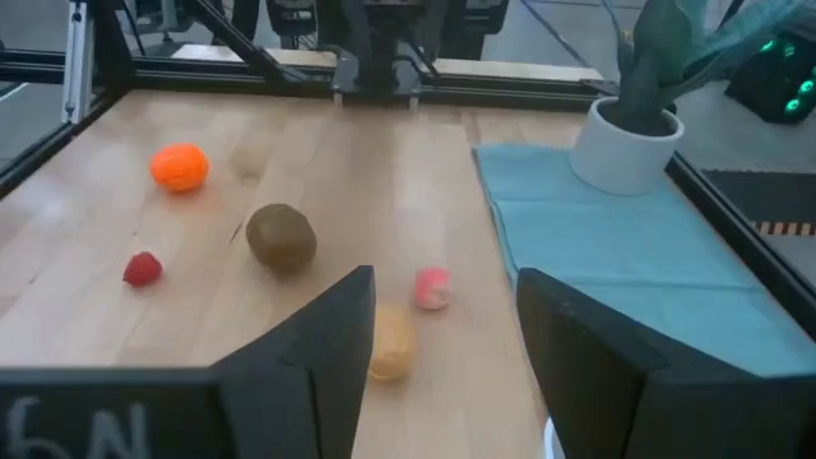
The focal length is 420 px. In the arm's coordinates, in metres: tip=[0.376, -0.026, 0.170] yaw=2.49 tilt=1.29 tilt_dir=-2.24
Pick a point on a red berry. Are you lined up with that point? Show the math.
Red berry: pixel (143, 272)
Spot straight below the gripper: below the image
Gap right in the image ≈ -0.207 m
Gap up in the image ≈ 0.159 m
Image right, in the arm's axes = (cos(yaw), sin(yaw)) = (cos(2.49), sin(2.49)) = (-0.795, 0.606)
Image up, in the arm's axes = (-sin(yaw), cos(yaw)) = (-0.606, -0.795)
Move = gap right * image right + gap up * image up = -0.207 * (-0.795, 0.606) + 0.159 * (-0.606, -0.795) = (0.068, -0.252) m
Target = tip + move = (0.376, -0.026) + (0.068, -0.252) = (0.444, -0.278) m
Distance to move = sqrt(0.068^2 + (-0.252)^2) = 0.261 m
Lined up (within 0.02 m)? 0.261 >= 0.02, so no
